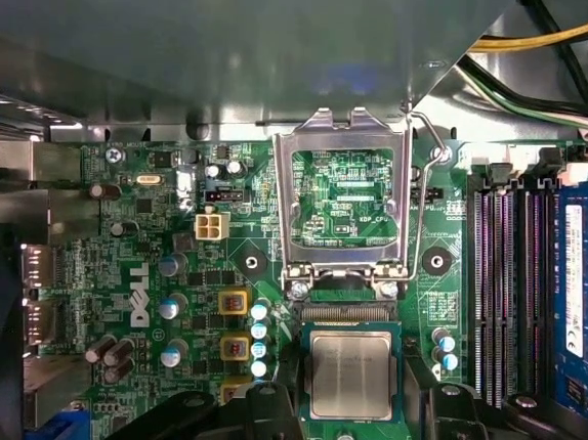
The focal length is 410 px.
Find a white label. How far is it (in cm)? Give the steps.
Pixel: (572, 210)
Edges: (574, 205), (574, 354)
Apparent span = 354 − 205 = 149 px
True span ≈ 5.3 cm
Distance from the camera = focal length × true span ÷ apparent span = 410 × 5.3 ÷ 149 = 14.6 cm
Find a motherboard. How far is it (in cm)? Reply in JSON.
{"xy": [187, 296], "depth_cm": 16.5}
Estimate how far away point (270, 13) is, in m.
0.070
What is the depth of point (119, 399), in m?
0.165
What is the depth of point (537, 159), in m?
0.151
